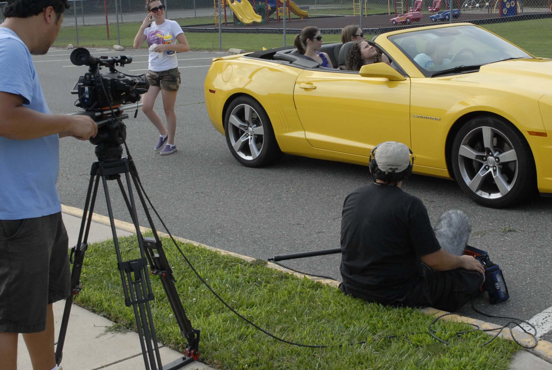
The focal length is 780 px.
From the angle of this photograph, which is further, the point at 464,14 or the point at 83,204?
the point at 464,14

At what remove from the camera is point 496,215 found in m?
5.91

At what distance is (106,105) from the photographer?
321cm

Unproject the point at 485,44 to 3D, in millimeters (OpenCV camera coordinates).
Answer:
(1930, -1294, 7059)

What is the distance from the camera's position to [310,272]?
498 centimetres

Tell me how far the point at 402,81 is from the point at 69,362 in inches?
150

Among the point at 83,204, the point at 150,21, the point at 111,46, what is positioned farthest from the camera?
the point at 111,46

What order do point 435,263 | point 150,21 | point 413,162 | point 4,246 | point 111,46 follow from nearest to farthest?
point 4,246, point 435,263, point 413,162, point 150,21, point 111,46

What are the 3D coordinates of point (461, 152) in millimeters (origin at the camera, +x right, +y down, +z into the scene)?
(1474, -254, 6113)

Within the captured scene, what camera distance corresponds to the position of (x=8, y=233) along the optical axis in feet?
9.58

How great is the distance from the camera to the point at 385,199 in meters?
3.99

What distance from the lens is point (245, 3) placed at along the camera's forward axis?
111 feet

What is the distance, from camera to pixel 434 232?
14.0 feet

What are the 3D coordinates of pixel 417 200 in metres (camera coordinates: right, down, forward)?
(0.73, 0.08, 3.95)

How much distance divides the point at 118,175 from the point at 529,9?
28.4m

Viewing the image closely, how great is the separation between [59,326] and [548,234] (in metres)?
3.31

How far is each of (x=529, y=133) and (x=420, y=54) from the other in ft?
4.80

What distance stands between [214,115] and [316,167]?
127 centimetres

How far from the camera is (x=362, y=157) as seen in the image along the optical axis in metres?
6.86

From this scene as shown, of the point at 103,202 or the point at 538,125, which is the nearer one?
the point at 538,125

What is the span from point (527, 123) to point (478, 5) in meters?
25.6

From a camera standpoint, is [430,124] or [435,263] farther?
[430,124]

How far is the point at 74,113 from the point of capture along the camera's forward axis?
299 centimetres
